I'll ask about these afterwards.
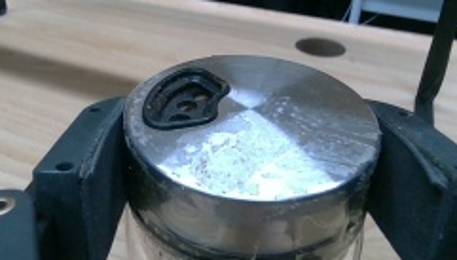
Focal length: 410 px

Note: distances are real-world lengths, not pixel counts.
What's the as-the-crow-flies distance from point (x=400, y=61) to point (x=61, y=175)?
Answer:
Approximately 37.9 cm.
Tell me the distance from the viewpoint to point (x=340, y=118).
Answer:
Approximately 8.7 cm.
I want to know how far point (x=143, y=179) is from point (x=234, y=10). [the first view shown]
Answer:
Approximately 44.4 cm.
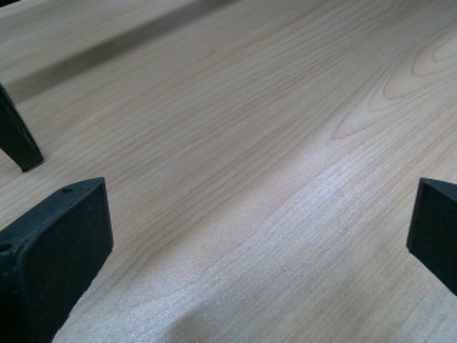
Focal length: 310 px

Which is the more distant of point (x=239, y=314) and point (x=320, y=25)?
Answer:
Point (x=320, y=25).
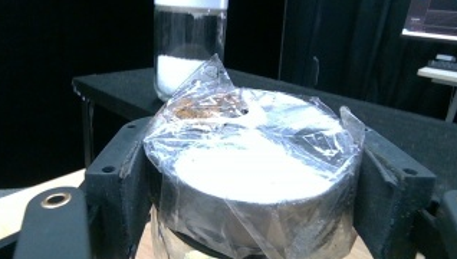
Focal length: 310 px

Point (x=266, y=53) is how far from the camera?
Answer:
Approximately 142.8 cm.
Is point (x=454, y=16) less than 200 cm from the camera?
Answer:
Yes.
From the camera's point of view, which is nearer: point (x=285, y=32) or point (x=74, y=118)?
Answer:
Point (x=74, y=118).
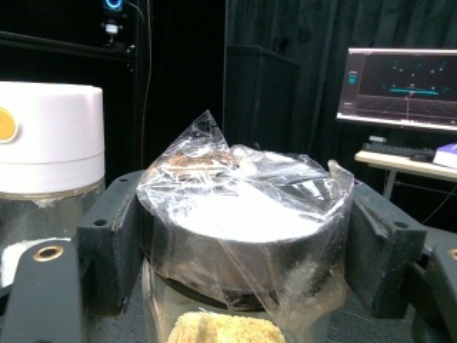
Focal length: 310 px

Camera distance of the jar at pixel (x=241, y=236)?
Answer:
Approximately 5.7 cm.
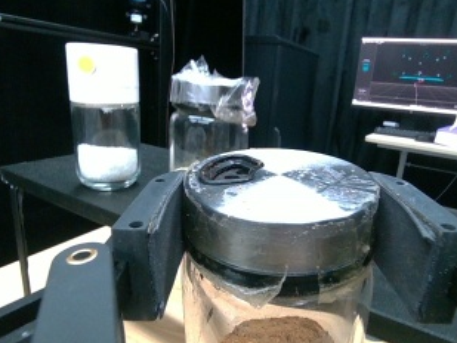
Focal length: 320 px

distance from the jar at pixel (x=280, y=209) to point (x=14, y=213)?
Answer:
Approximately 38.7 cm.
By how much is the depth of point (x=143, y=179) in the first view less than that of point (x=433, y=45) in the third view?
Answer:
165.6 cm.
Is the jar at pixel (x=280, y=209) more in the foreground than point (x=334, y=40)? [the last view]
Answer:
Yes.
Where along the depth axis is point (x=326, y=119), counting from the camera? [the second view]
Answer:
Approximately 17.3 cm.
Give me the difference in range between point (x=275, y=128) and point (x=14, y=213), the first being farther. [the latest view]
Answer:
Approximately 125.0 cm.
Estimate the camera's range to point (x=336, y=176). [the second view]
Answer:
Approximately 14.6 cm.
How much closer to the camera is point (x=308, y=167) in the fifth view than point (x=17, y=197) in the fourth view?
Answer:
4.1 cm.
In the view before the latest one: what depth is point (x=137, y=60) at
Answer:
Approximately 131.1 cm.
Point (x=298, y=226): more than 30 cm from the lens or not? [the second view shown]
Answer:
No.
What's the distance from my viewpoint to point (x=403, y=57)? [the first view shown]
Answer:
Approximately 39.6 cm.
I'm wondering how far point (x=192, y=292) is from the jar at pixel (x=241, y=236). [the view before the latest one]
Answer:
Approximately 1.7 cm.
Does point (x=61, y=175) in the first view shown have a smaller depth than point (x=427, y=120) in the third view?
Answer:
Yes.
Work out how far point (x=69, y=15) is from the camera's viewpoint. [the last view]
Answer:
Approximately 121.5 cm.
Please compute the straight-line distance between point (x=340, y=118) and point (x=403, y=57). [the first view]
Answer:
Approximately 34.7 cm.
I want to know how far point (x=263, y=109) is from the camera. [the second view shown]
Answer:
Approximately 18.6 cm.
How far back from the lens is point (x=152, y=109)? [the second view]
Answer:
Approximately 20.2 cm.
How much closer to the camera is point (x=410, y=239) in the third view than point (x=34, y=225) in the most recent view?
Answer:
119.0 cm.
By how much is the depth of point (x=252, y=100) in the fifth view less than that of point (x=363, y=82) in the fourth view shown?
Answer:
133.5 cm.
